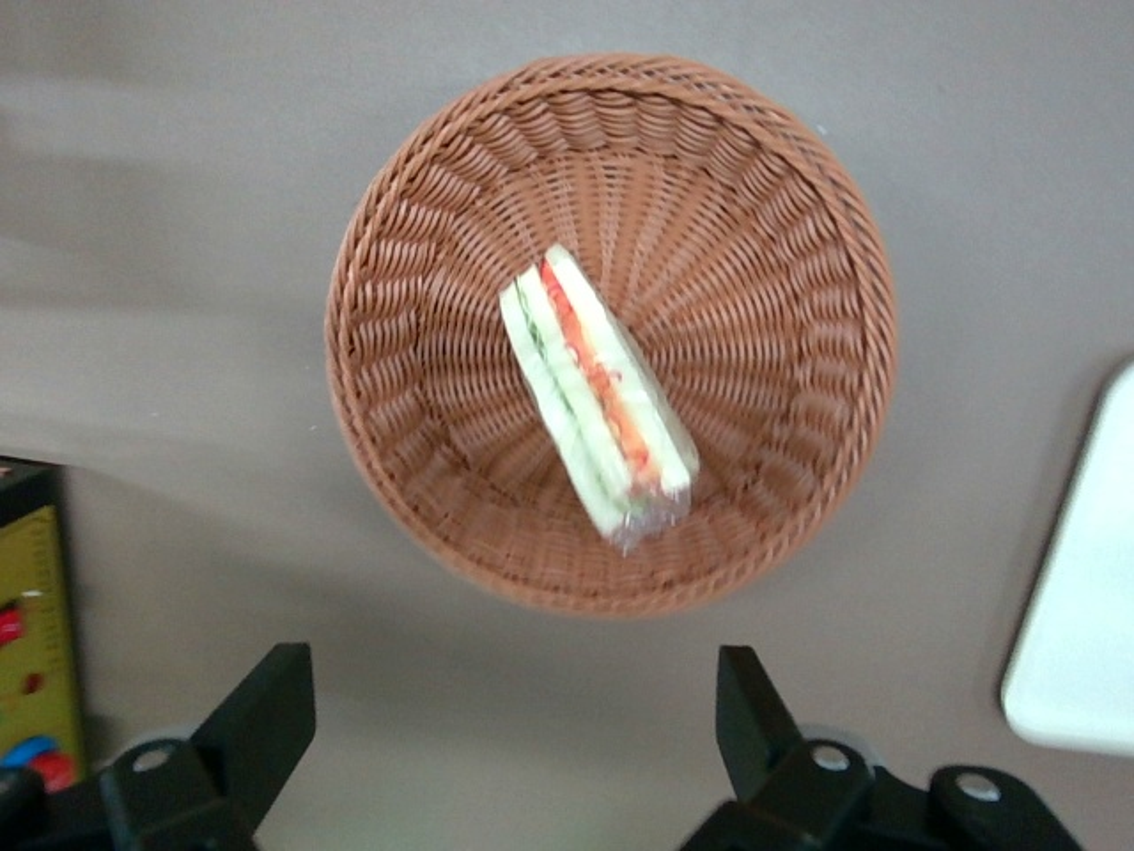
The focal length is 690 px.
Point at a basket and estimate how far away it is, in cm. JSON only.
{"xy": [427, 481], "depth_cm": 40.4}
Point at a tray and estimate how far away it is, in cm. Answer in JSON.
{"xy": [1081, 621], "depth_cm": 43.8}
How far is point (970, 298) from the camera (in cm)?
38.4
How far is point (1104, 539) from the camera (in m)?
0.420
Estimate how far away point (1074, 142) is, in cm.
35.7
